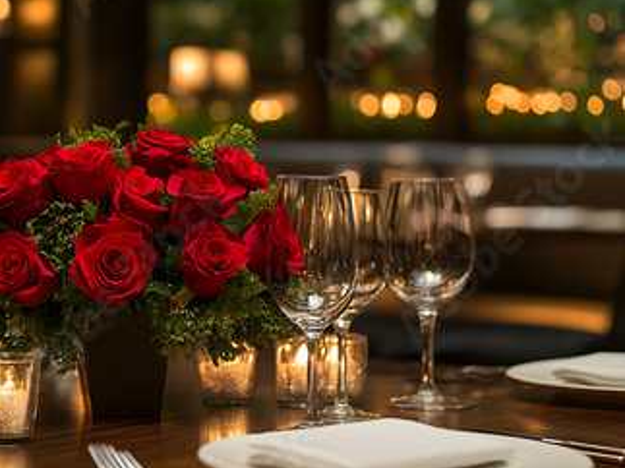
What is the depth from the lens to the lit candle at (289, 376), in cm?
203.7
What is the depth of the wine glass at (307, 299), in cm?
185.2
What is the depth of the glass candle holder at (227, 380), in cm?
204.8
